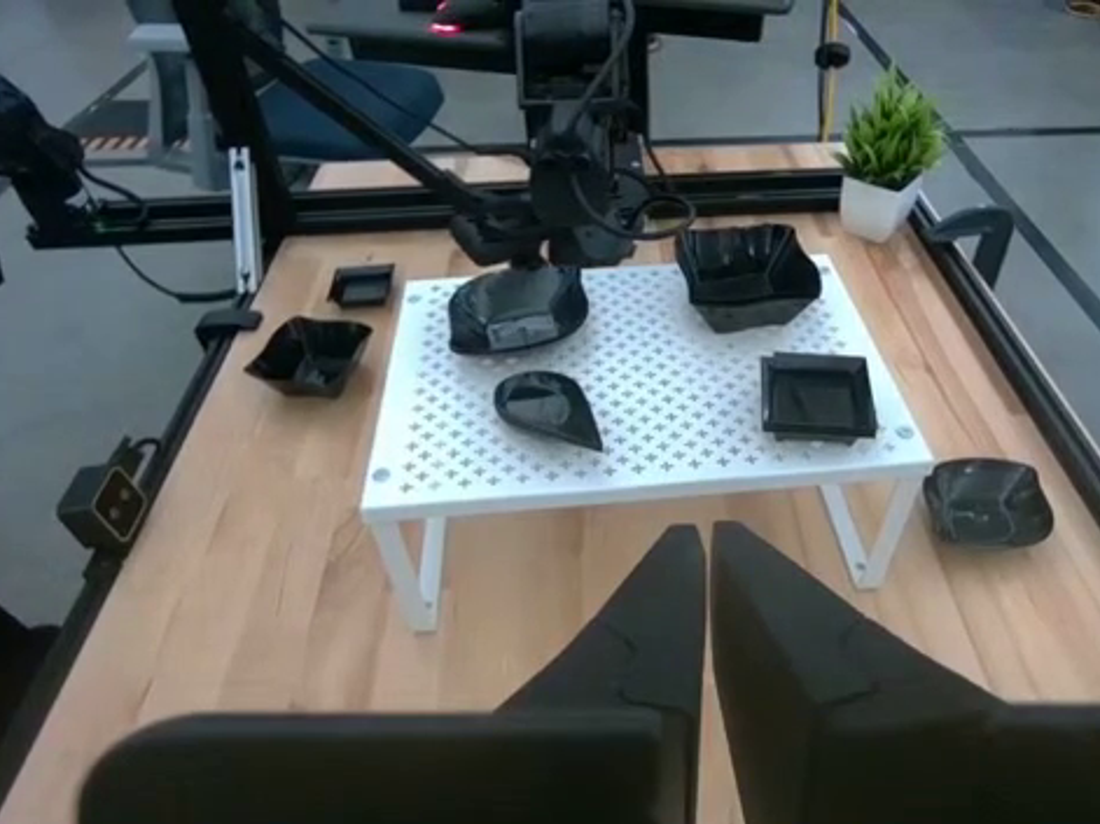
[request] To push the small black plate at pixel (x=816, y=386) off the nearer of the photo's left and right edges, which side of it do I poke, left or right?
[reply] Left.
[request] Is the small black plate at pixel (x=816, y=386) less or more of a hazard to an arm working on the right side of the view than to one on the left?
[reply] More.
